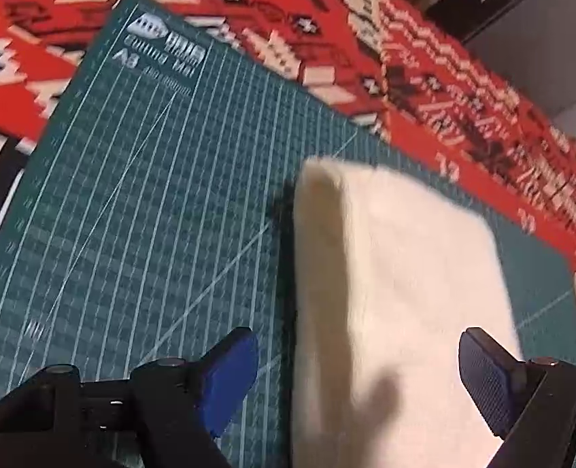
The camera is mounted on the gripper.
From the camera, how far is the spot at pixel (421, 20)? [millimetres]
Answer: Roughly 518 mm from the viewpoint.
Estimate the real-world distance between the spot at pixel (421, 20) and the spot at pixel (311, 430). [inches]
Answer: I get 18.8 in.
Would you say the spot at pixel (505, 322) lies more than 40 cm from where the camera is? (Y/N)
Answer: N
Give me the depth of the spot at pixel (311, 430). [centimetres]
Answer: Its depth is about 18.5 cm.
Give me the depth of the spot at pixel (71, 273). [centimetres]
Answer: I'd estimate 17.8 cm.
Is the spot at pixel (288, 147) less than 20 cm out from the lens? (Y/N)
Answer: N
